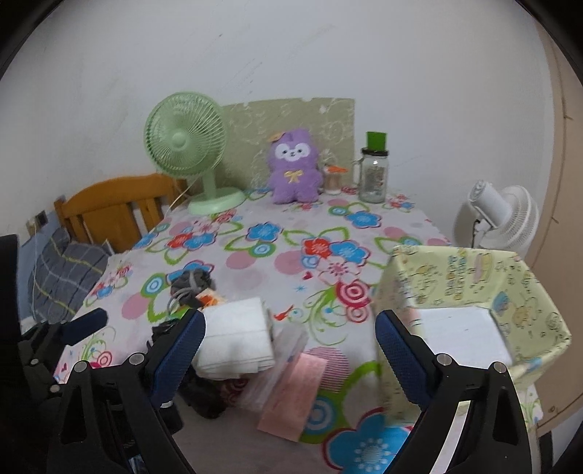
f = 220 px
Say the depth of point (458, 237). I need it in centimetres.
74.5 cm

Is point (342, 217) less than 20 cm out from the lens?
no

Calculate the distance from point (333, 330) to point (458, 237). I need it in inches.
32.8 in

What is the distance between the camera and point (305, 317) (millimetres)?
273 mm

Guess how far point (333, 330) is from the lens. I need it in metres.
0.252 m

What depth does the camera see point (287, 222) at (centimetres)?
49.3 cm

